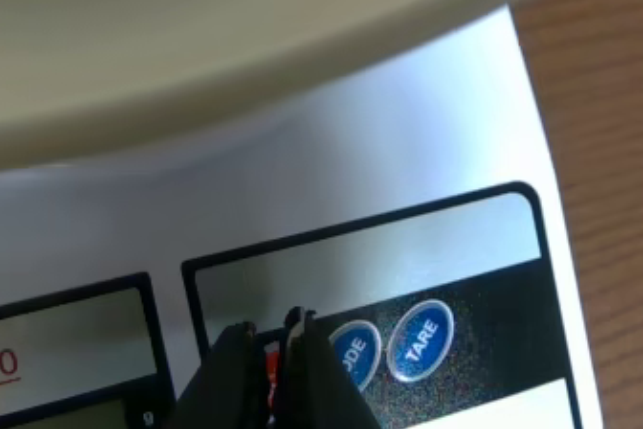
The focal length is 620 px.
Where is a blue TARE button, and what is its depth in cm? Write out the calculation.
Position in the image: (420, 343)
Edge pixels: (391, 370), (451, 310)
Size in the image = √((451 − 391)² + (370 − 310)²) = 85 px
Real size ≈ 1.5 cm
Depth = focal length × real size ÷ size in the image = 620 × 1.5 ÷ 85 = 10.9 cm
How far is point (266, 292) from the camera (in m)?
0.108
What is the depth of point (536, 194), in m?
0.119
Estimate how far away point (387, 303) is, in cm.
11.2
